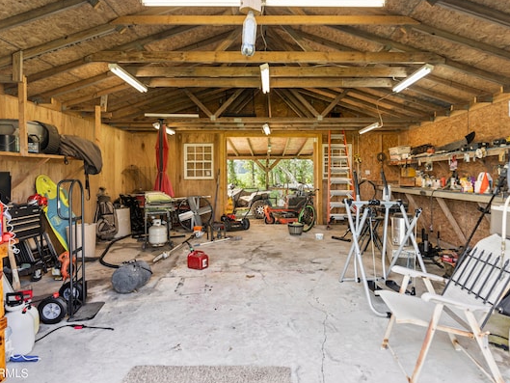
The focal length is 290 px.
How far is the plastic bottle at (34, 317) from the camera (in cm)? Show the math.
Edge pixels: (25, 302), (38, 331)
Real size ≈ 27.6 cm
Apparent size = √((38 - 25)² + (331 - 302)²) = 32 px
Depth = focal length · real size / apparent size = 290 · 27.6 / 32 = 250.1 cm
